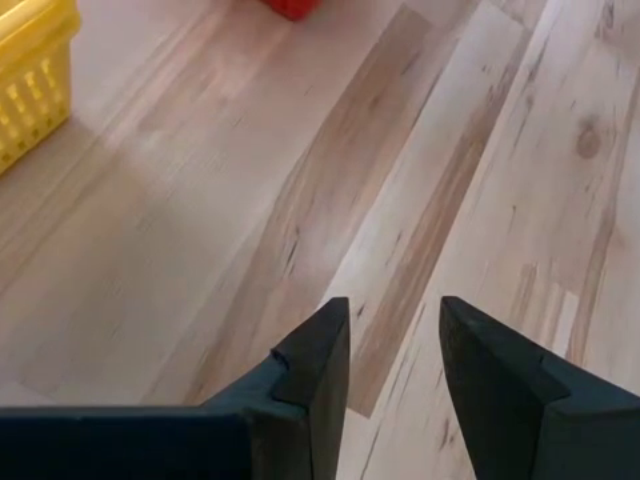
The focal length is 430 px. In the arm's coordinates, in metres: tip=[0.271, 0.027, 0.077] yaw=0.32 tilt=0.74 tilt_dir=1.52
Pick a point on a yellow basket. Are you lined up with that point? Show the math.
Yellow basket: at (0, 39)
Spot straight below the gripper: (319, 351)
Error right in the picture ≈ -0.112 m
Error up in the picture ≈ 0.078 m
Picture right, in the arm's axes = (cos(yaw), sin(yaw)) = (cos(0.32), sin(0.32)) = (0.949, 0.315)
Picture up, in the arm's axes = (-sin(yaw), cos(yaw)) = (-0.315, 0.949)
Move = error right × picture right + error up × picture up = -0.112 × (0.949, 0.315) + 0.078 × (-0.315, 0.949) = (-0.131, 0.039) m
Target = tip + move = (0.271, 0.027) + (-0.131, 0.039) = (0.140, 0.066) m
Distance to move = √((-0.131)² + 0.039²) = 0.137 m
Lined up (within 0.02 m)? 0.137 ≥ 0.02, so no
